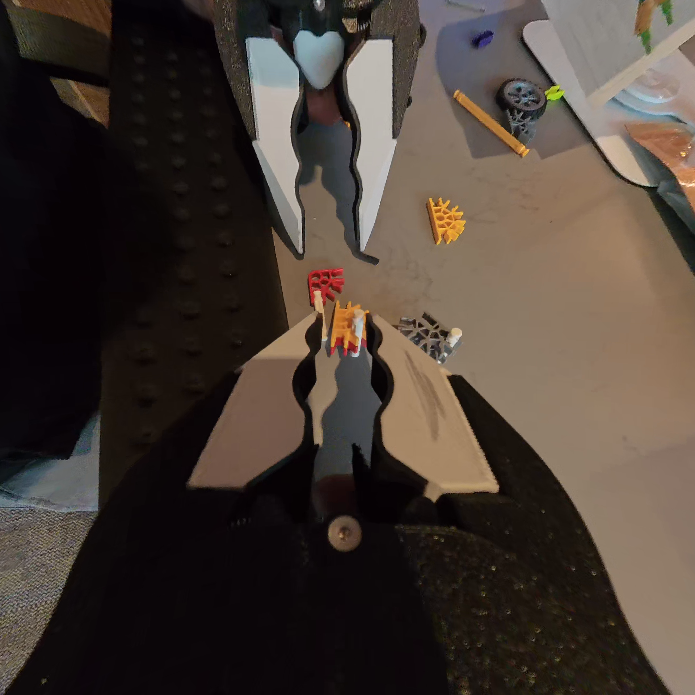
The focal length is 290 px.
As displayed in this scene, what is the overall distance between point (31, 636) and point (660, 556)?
3.838ft

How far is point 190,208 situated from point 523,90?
1.029ft

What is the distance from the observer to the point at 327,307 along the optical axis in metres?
0.191

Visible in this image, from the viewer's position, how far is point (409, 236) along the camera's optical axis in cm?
21.5

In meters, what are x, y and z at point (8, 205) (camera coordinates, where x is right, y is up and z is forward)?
(-0.174, 0.073, 0.149)

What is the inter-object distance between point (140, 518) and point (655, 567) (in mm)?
246

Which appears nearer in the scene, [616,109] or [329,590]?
[329,590]

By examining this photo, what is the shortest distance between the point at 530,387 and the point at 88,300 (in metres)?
0.295

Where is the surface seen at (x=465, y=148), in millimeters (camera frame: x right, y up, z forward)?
(100, 169, 248)

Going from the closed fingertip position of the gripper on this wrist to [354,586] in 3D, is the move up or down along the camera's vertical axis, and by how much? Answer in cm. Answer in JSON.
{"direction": "down", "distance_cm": 5.2}

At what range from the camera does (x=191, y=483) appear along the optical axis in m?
0.063

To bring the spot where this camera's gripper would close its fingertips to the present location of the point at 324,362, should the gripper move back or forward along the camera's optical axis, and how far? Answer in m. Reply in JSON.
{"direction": "forward", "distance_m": 0.028}

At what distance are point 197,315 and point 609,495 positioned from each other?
25.5cm

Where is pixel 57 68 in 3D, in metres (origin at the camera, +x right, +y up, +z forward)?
(-0.369, 0.355, 0.371)

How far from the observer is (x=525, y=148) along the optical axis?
0.803 feet

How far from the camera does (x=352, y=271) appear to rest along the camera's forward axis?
202 millimetres

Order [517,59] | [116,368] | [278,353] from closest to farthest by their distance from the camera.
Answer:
1. [278,353]
2. [116,368]
3. [517,59]

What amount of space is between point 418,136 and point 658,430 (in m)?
0.275

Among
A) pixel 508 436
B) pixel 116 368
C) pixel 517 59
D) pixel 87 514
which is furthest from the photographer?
pixel 87 514

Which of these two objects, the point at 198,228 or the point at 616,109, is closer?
the point at 198,228

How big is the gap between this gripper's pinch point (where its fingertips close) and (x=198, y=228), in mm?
111

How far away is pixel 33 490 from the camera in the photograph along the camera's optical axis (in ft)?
0.845

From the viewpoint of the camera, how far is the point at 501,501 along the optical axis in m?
0.061

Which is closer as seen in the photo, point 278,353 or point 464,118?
point 278,353

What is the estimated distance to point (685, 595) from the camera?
15.5 cm

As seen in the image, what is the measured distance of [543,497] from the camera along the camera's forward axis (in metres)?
0.061

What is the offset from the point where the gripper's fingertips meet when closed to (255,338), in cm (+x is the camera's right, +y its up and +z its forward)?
(-5.1, -1.0, 0.8)
